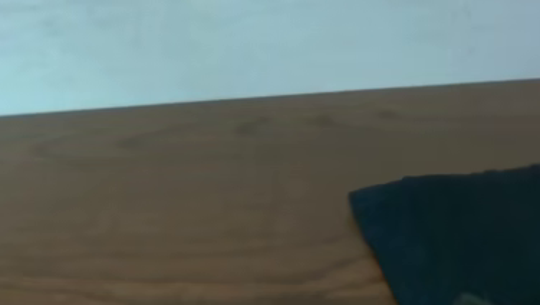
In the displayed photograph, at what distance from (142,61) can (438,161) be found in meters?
0.359

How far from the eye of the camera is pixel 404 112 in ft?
1.793

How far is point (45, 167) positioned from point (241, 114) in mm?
231

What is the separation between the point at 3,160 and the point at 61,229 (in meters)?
0.165

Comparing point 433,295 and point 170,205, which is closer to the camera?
point 433,295

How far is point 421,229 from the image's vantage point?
1.169ft

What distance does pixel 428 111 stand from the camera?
1.797ft

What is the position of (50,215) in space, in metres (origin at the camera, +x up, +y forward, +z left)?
(-0.056, 0.394, 0.195)

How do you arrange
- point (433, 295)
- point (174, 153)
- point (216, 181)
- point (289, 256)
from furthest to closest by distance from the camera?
1. point (174, 153)
2. point (216, 181)
3. point (289, 256)
4. point (433, 295)

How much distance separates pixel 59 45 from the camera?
0.558 metres

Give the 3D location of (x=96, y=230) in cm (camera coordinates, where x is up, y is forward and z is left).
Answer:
(-6.6, 37.5, 14.5)

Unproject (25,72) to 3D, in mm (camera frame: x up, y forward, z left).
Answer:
(104, 571, 317)

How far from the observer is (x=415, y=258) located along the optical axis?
1.095 feet

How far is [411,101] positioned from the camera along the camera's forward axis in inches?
22.55

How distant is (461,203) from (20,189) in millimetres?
395

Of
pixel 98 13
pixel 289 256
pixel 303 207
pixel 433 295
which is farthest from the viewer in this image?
pixel 98 13

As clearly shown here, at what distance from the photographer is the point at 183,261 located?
0.344 meters

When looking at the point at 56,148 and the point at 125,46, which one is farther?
the point at 125,46

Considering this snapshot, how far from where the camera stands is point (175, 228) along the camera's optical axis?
0.377m

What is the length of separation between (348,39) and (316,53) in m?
0.040

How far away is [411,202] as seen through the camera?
0.378 m

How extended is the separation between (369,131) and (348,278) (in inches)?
8.56

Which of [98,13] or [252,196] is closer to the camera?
[252,196]
